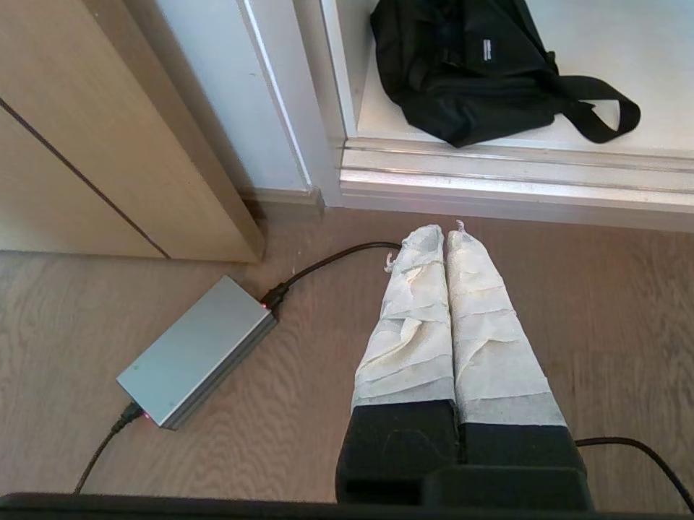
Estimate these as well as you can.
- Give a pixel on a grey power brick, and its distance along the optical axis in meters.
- x=196, y=352, 0.710 m
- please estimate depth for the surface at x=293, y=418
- roughly 0.704 m
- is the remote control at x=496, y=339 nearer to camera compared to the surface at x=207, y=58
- not in the image
